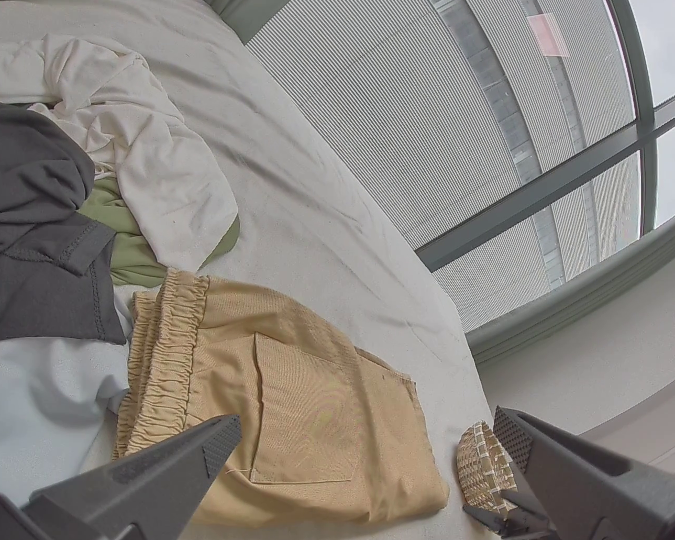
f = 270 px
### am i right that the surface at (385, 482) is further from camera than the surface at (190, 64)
No.

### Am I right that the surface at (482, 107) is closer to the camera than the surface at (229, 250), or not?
No.

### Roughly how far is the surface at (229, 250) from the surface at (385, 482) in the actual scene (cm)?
It comes to 30.9 cm.

